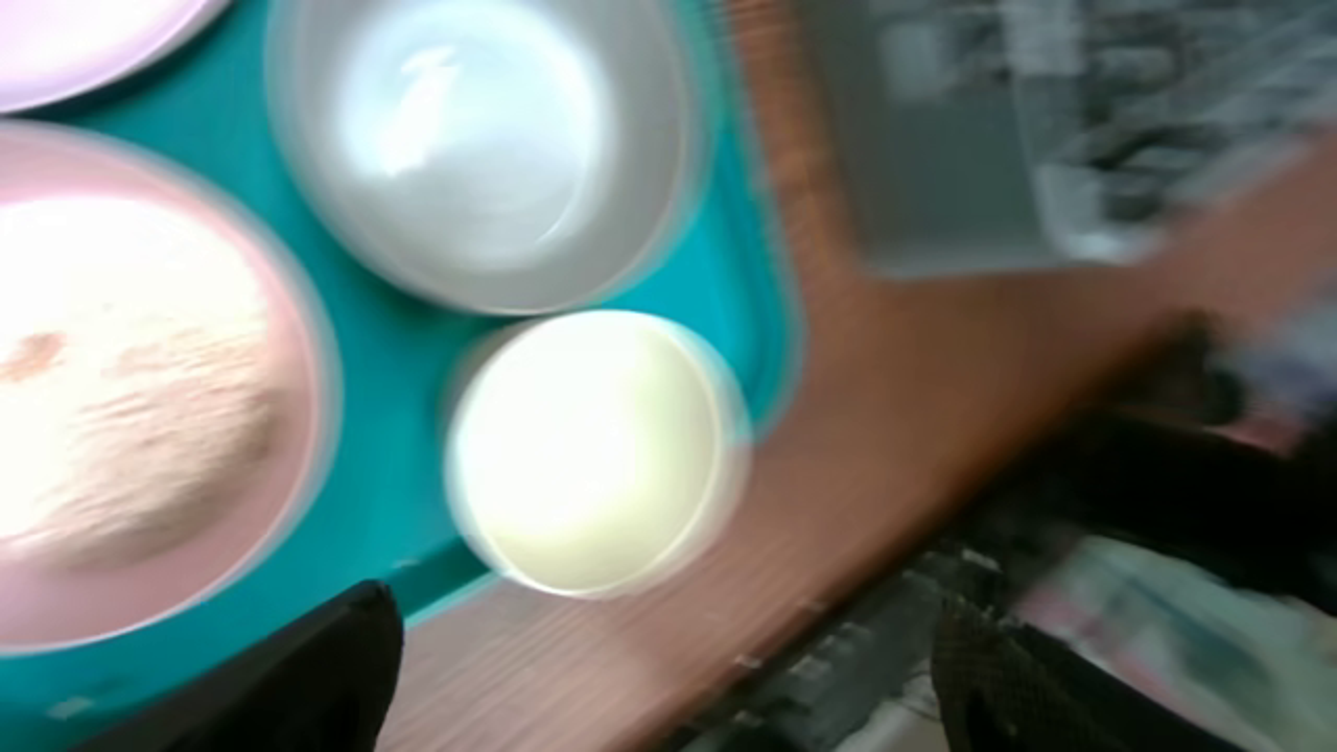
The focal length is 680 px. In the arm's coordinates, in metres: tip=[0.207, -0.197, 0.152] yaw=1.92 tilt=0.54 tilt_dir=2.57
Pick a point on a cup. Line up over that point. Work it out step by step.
Cup: pixel (596, 452)
Spot straight below the gripper: (514, 460)
Error right in the image ≈ 0.023 m
Error up in the image ≈ 0.000 m
Image right, in the arm's axes = (cos(yaw), sin(yaw)) = (cos(1.92), sin(1.92)) = (-0.342, 0.940)
Image up, in the arm's axes = (-sin(yaw), cos(yaw)) = (-0.940, -0.342)
Move = error right × image right + error up × image up = 0.023 × (-0.342, 0.940) + 0.000 × (-0.940, -0.342) = (-0.008, 0.022) m
New position = tip + move = (0.207, -0.197) + (-0.008, 0.022) = (0.199, -0.175) m
Length of the move = √((-0.008)² + 0.022²) = 0.023 m
Lined up already (within 0.02 m)? 0.023 ≥ 0.02, so no
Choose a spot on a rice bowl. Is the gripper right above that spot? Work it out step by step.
Rice bowl: pixel (126, 418)
Spot straight below the gripper: (514, 460)
Error right in the image ≈ -0.096 m
Error up in the image ≈ 0.008 m
Image right, in the arm's axes = (cos(yaw), sin(yaw)) = (cos(1.92), sin(1.92)) = (-0.342, 0.940)
Image up, in the arm's axes = (-sin(yaw), cos(yaw)) = (-0.940, -0.342)
Move = error right × image right + error up × image up = -0.096 × (-0.342, 0.940) + 0.008 × (-0.940, -0.342) = (0.025, -0.093) m
New position = tip + move = (0.207, -0.197) + (0.025, -0.093) = (0.232, -0.290) m
Length of the move = √(0.025² + (-0.093)²) = 0.096 m
Lined up (within 0.02 m)? 0.096 ≥ 0.02, so no
